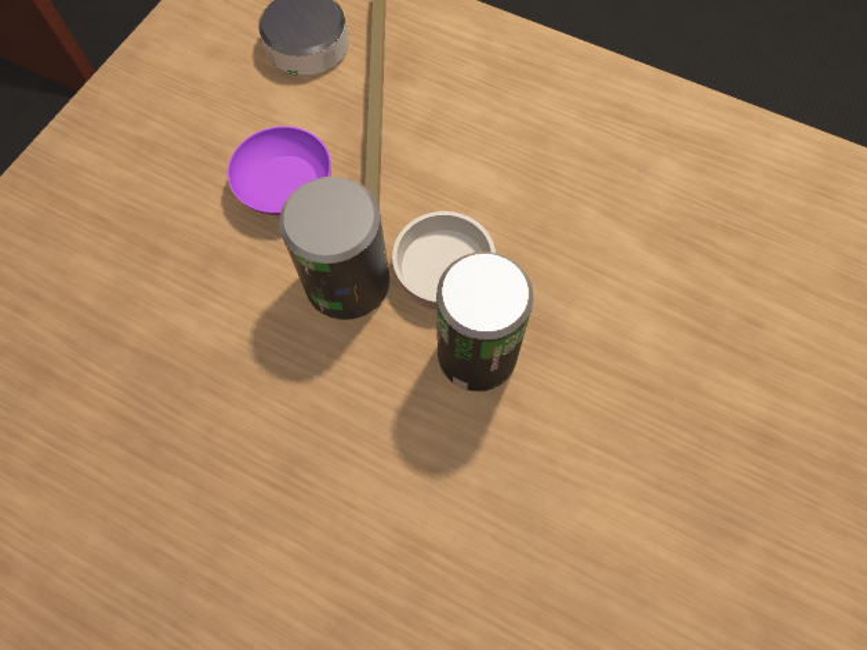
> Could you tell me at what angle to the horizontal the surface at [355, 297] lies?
90 degrees
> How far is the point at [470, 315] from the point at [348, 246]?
0.10m
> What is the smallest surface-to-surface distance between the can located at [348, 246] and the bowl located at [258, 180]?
0.04m
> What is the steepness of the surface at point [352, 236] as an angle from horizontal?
1 degree
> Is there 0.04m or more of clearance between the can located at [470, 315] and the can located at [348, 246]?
yes
